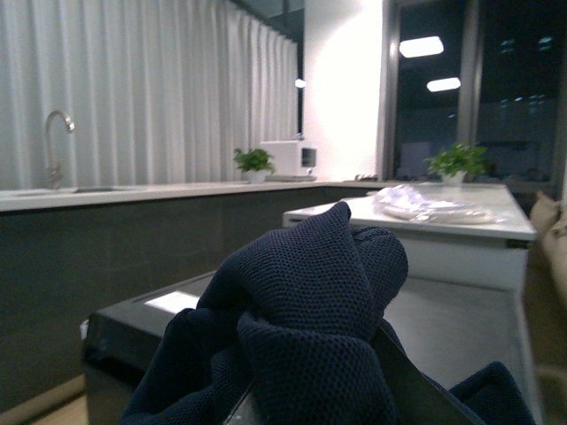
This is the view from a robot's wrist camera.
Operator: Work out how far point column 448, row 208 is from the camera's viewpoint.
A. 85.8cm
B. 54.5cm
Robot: A
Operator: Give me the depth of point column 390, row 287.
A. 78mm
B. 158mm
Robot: A
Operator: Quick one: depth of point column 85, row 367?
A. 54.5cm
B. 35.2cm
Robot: A
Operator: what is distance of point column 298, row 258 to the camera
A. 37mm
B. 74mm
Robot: B
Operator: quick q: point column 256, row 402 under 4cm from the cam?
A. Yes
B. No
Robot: B
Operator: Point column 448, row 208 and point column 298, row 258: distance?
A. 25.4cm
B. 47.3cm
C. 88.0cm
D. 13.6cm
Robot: C
